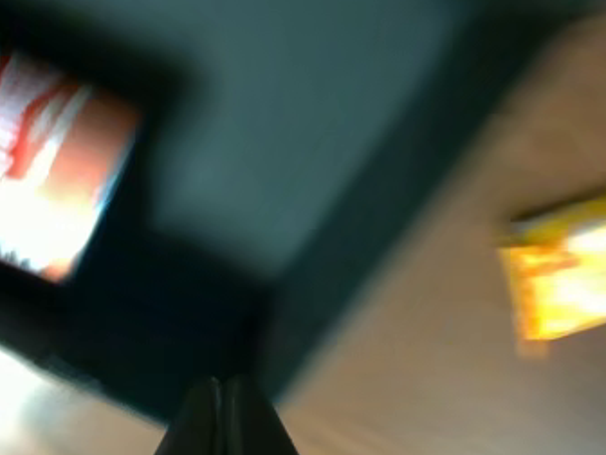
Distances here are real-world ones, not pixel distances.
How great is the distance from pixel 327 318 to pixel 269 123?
85 millimetres

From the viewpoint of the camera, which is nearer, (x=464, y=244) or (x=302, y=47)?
(x=302, y=47)

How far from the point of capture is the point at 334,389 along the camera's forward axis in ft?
0.98

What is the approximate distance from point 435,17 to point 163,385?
178mm

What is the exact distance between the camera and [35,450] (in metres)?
0.29

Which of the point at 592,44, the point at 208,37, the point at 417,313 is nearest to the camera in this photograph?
the point at 208,37

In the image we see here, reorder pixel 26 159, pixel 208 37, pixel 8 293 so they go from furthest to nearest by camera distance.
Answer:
pixel 208 37 > pixel 8 293 > pixel 26 159

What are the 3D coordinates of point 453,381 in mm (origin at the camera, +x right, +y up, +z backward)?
(73, -76, -306)

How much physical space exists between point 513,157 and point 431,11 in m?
0.07

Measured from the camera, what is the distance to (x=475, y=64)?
0.22 meters

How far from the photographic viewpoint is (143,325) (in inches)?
9.66

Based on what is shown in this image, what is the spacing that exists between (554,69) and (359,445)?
20.1 centimetres

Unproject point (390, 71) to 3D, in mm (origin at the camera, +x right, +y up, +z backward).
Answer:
(35, 64, -244)

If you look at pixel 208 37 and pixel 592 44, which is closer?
pixel 208 37

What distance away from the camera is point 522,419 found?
32.0cm

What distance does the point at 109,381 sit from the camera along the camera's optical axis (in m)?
0.20

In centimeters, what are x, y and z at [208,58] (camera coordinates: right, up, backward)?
(-3.8, 6.8, -23.1)

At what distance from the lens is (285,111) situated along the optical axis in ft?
0.80

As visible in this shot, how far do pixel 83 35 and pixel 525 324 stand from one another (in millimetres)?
241

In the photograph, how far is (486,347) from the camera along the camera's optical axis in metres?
0.30

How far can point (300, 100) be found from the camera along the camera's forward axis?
0.24 m

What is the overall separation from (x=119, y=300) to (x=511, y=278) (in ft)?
0.59

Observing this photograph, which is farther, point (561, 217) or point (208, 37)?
point (561, 217)
